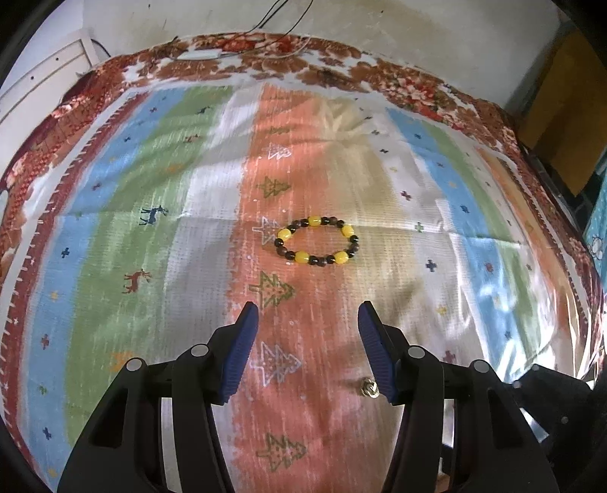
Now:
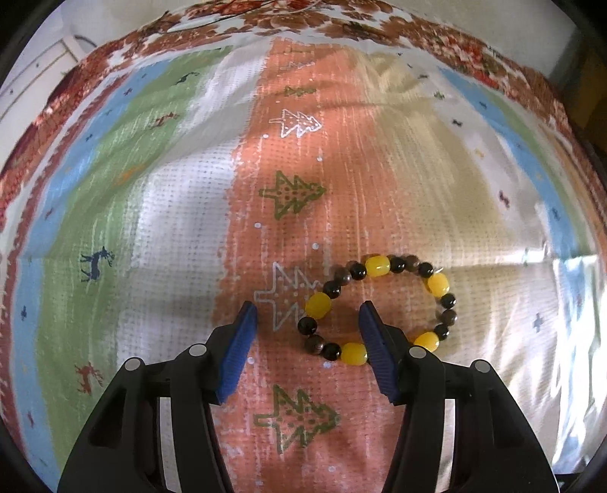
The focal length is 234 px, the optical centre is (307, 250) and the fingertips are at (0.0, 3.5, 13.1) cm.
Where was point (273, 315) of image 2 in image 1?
[262, 237]
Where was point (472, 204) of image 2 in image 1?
[377, 196]
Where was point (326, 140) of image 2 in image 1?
[293, 162]
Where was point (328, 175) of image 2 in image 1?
[292, 179]
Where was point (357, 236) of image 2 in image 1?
[305, 208]
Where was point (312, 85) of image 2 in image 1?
[287, 127]
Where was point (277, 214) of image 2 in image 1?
[265, 196]
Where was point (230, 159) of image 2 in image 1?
[240, 168]
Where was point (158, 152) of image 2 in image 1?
[192, 159]
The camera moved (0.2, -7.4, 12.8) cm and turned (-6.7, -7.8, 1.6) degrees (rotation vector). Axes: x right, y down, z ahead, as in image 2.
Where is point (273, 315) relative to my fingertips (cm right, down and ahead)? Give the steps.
Match in image 1: (262, 237)
Lens distortion: small
Without the rotation = (262, 237) rotated by (6.7, 7.8, -1.6) degrees = (293, 210)
Shift in y = 210 − 315 = -105 px
Pixels from centre = 210 − 250 = -40 px
Depth = (focal length × move down − pixels from centre × move ahead) / shift = (234 × (-7.4) − (-40) × 12.8) / (-105) = (-1731.6 − (-512)) / (-105) = -1219.6 / (-105) = 11.6 cm
Right of the camera = (x − centre x) × depth / focal length = (273 − 307) × 11.6 / 234 = -1.7 cm
Down from the camera = (y − centre y) × depth / focal length = (315 − 250) × 11.6 / 234 = 3.2 cm
From the fingertips = (right, down, depth) − fingertips = (-1.7, 3.2, 11.6) − (0.0, 3.5, 13.1) = (-1.7, -0.3, -1.5) cm
Would closing now pinch that exact spot? yes
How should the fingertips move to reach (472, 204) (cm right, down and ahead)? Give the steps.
Match in image 1: (377, 196)
Lens distortion: too large to triangulate
Estimated depth ≈ 15.2 cm
Right of the camera ≈ 13.4 cm
Down from the camera ≈ -3.7 cm
From the fingertips = (right, down, depth) − fingertips = (13.4, -3.7, 15.2) − (0.0, 3.5, 13.1) = (13.4, -7.2, 2.1) cm
Would closing now pinch that exact spot? no
